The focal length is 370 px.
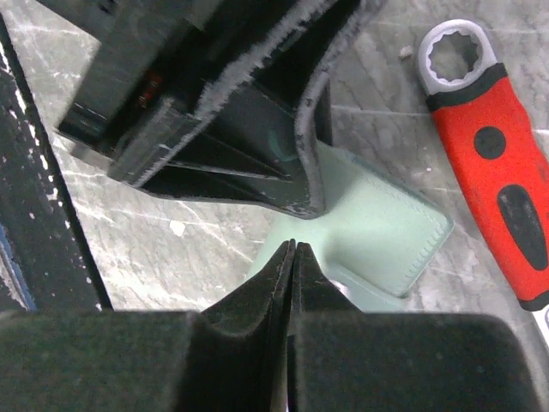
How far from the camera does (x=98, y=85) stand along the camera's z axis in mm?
90

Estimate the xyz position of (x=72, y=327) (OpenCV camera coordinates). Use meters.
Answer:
(-0.018, 0.011, 0.034)

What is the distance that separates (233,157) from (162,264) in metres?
0.14

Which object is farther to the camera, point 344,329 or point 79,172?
point 79,172

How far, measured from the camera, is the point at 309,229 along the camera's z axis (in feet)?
0.58

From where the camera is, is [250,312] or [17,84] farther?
[17,84]

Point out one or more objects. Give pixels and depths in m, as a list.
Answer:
- card holder (368, 223): 0.160 m

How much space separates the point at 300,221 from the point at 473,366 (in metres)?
0.15

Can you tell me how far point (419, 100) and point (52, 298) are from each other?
0.921ft

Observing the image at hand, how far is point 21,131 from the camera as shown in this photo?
25.7cm

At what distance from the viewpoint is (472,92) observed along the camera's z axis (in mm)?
149

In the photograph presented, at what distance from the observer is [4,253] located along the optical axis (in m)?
0.28

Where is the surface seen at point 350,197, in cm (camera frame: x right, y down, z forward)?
(3.4, -0.4, 16.2)

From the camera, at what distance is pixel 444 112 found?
15.5 cm

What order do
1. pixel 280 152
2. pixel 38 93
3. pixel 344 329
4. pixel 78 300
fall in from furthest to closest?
pixel 78 300, pixel 38 93, pixel 280 152, pixel 344 329

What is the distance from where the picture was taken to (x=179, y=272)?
0.790 feet

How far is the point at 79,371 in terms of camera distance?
0.03 metres

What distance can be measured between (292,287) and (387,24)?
135 millimetres
